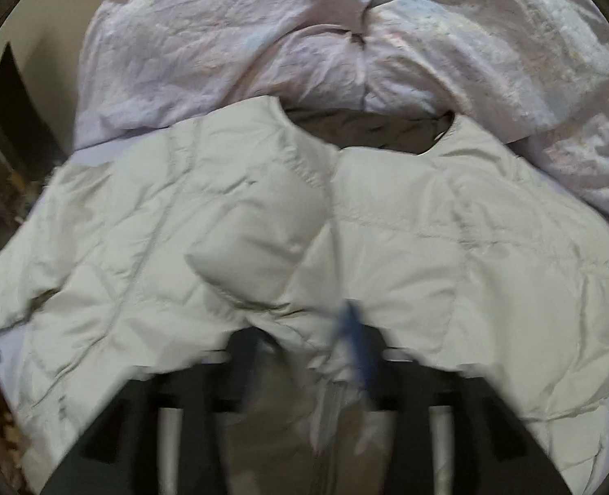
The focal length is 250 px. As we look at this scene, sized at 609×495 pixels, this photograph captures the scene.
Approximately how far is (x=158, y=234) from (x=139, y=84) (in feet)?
0.959

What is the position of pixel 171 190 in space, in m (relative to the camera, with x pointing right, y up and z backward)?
(-0.117, 0.050, -0.194)

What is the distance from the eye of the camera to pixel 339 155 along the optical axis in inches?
8.02

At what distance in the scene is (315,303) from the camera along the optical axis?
13.3cm

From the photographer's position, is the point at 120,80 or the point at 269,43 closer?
the point at 269,43

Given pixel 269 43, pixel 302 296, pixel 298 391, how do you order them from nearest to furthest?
pixel 298 391
pixel 302 296
pixel 269 43

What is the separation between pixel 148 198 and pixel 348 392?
214mm

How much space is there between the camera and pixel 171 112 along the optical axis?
0.282 meters

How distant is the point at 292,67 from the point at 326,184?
0.161 metres

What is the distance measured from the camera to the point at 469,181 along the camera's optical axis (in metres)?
0.177

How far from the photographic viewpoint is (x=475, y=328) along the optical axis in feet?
0.375

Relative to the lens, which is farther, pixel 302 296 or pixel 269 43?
pixel 269 43

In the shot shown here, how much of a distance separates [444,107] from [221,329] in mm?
290

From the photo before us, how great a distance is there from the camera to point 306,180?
18.4cm

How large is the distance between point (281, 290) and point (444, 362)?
9.8 cm

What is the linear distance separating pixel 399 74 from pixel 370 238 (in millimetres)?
190

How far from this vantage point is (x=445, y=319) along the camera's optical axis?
122mm

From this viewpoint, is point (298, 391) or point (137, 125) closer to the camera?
point (298, 391)

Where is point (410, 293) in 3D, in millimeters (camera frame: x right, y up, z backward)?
(62, -27, -135)

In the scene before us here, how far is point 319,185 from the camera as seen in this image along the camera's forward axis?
0.182m

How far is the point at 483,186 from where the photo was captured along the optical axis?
0.174m

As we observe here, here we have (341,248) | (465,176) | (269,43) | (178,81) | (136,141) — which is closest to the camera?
(341,248)

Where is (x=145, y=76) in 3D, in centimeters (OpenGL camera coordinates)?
(-23.6, 25.2, -25.0)
